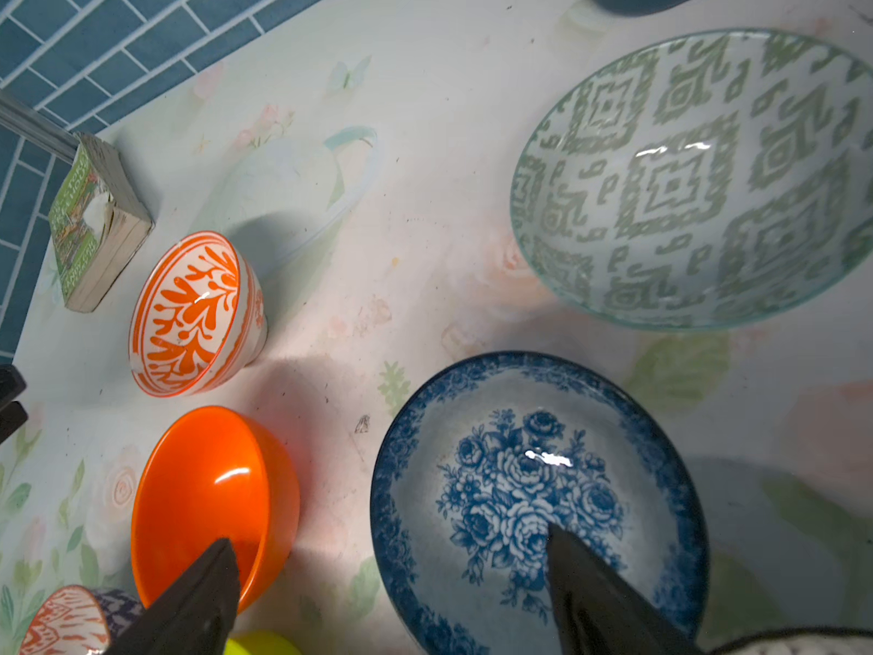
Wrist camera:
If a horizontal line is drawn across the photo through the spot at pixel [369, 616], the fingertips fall above it.
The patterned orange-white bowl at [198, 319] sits 25.3 centimeters from the gripper's fingertips.
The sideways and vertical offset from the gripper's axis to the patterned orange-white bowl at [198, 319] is 14.8 centimeters to the left and 2.9 centimeters down.
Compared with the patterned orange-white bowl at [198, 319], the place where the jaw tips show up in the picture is lower.
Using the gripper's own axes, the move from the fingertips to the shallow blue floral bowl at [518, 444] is 6.6 centimeters to the right, 3.8 centimeters down and 8.0 centimeters forward.
